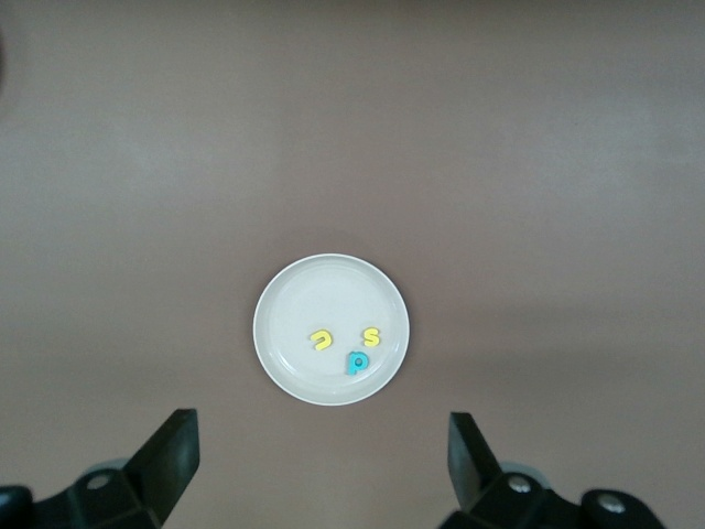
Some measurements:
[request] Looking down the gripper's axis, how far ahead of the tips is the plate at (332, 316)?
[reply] about 15.4 in
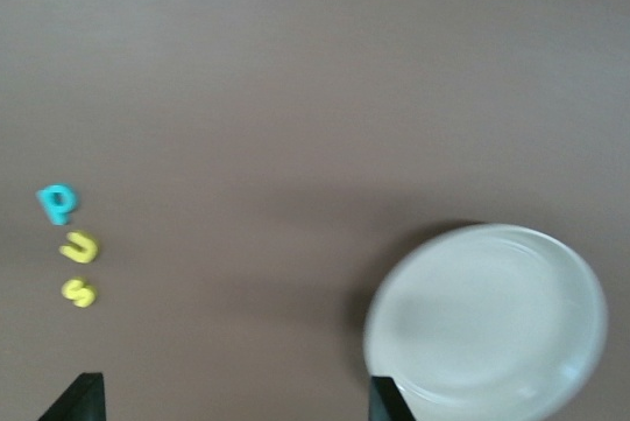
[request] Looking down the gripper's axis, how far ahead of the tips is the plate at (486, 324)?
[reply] about 8.8 in
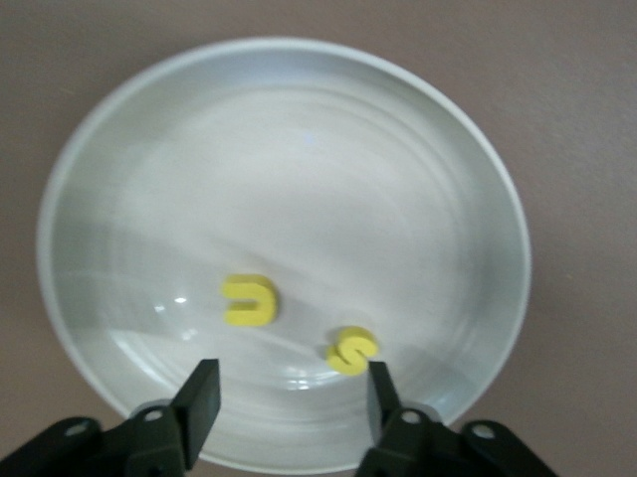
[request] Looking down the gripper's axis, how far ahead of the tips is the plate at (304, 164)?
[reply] about 0.2 in
